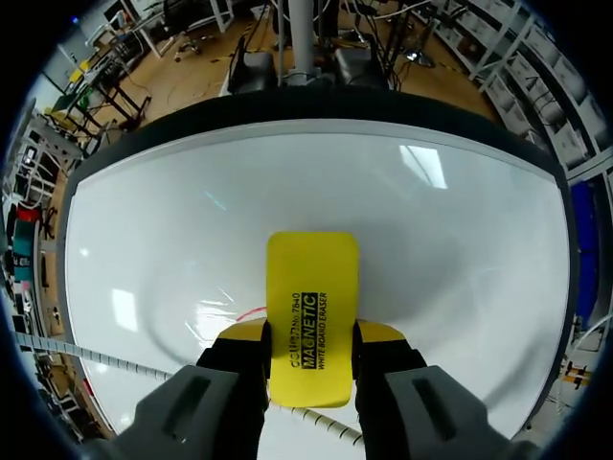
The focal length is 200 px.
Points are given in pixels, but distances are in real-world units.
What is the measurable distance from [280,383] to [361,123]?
0.192m

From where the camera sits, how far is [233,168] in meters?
0.143

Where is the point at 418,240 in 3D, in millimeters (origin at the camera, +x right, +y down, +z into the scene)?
(77, 4, 132)

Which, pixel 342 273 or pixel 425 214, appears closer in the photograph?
pixel 342 273

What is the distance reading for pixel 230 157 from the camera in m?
0.145

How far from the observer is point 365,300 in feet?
0.416

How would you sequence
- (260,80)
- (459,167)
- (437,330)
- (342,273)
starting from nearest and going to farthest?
(342,273)
(437,330)
(459,167)
(260,80)

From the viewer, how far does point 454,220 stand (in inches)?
5.27

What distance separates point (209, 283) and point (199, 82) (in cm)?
180.0

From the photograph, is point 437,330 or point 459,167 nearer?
point 437,330

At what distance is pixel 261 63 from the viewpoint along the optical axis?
70.9 cm

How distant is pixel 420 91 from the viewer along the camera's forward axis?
37.51 inches

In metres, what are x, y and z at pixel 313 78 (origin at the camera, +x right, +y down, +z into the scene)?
(0.010, -0.695, 0.704)

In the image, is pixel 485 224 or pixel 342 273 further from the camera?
pixel 485 224

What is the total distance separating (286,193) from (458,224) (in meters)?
0.139

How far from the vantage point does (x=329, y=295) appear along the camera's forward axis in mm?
92

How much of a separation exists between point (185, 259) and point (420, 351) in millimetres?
194

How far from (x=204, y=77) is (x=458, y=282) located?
1.940m

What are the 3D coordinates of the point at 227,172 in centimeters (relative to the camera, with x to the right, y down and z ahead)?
(-6.5, -4.8, 14.3)

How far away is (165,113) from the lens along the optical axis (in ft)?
3.521

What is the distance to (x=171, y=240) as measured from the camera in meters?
0.135

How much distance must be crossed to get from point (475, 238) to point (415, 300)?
80 mm

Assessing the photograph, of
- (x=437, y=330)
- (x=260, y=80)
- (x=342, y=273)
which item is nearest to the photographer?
(x=342, y=273)
